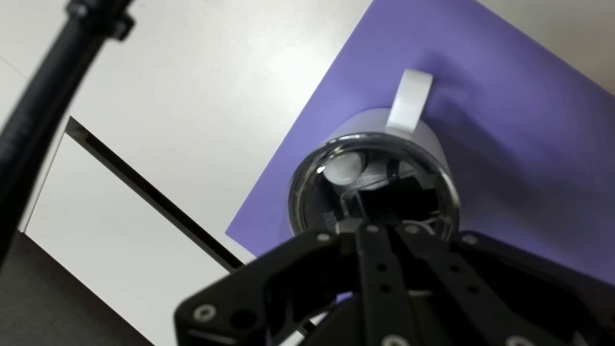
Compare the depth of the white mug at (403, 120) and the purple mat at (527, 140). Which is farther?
the purple mat
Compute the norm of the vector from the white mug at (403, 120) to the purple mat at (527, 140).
11.7 cm
